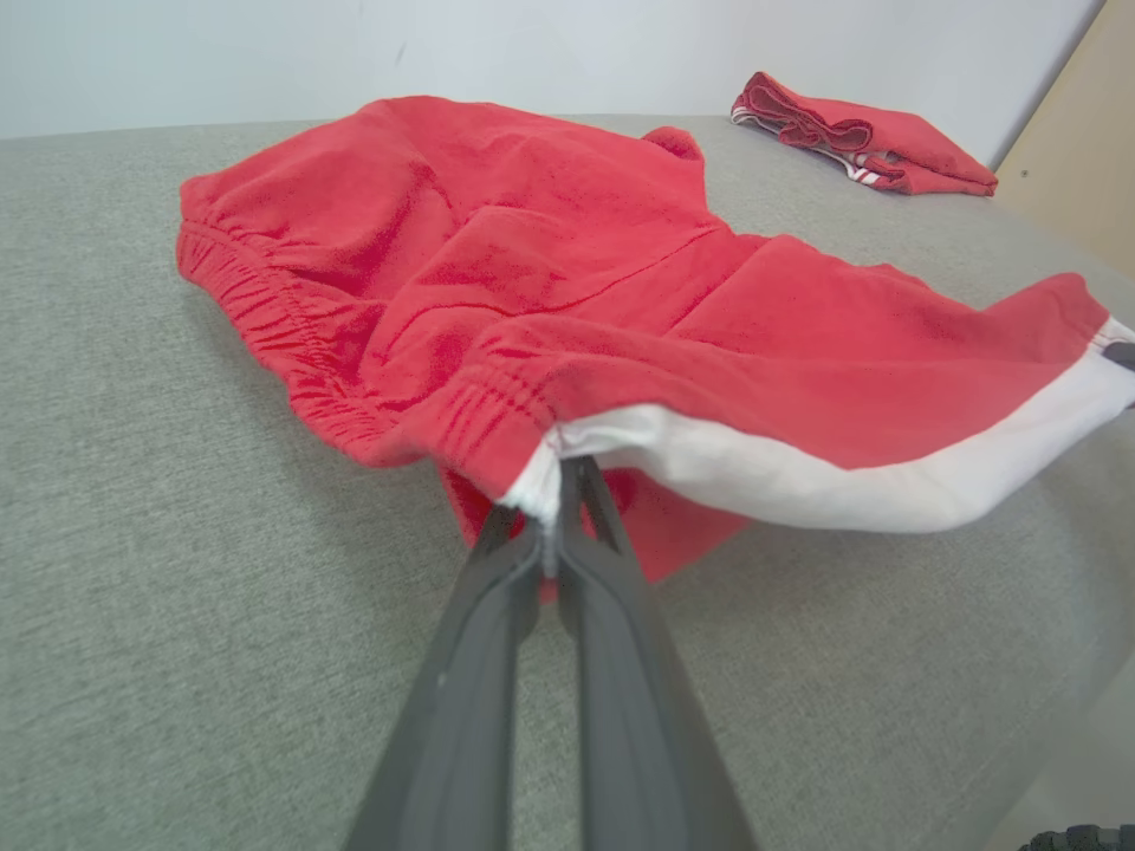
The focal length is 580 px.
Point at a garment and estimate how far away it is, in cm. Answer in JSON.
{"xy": [542, 272], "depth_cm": 23.8}
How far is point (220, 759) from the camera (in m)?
0.125
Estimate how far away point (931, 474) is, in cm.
17.1
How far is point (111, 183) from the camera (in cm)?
25.5
